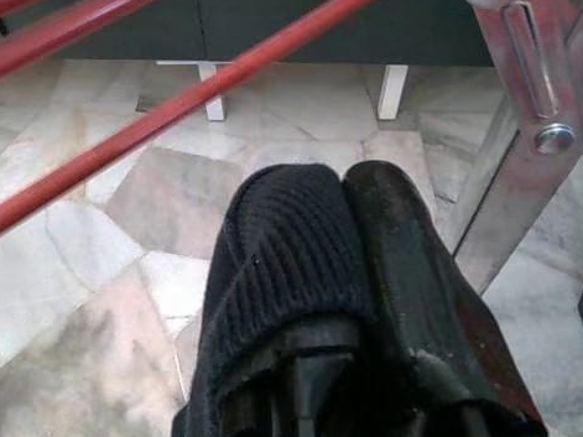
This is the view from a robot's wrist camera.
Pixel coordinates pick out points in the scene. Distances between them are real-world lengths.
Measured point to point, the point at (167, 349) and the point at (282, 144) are 48.9 cm apart.
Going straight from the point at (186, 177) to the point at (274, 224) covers 97.0 cm.
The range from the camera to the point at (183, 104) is 19.5 cm.
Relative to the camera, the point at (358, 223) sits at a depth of 7.1 cm.
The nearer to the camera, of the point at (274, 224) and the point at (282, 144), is the point at (274, 224).
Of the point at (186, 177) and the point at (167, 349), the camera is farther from the point at (186, 177).
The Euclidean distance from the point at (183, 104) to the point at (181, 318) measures 68.1 cm.
